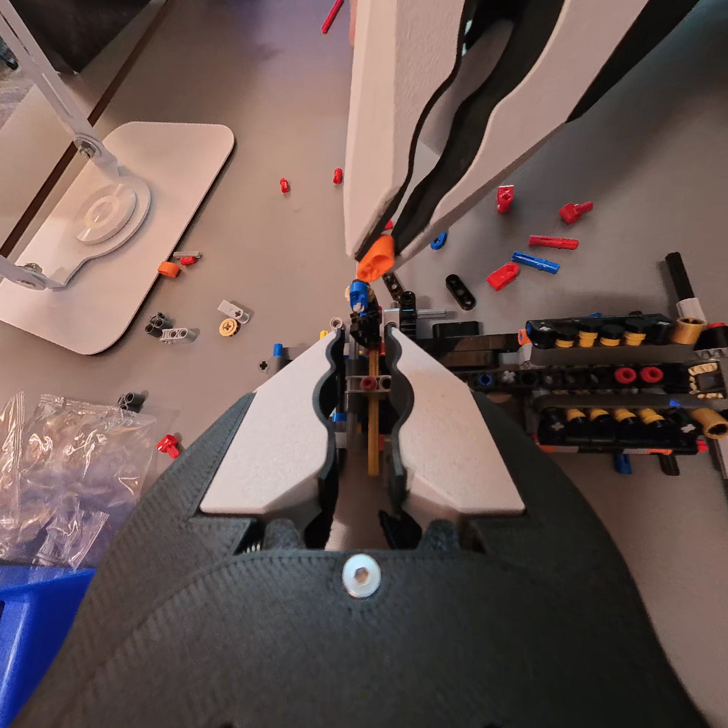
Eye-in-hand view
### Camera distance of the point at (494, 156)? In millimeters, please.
83 mm

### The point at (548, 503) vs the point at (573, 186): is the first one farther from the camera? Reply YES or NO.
NO

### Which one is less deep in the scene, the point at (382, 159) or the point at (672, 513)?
the point at (382, 159)

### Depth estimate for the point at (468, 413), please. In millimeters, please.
87 mm

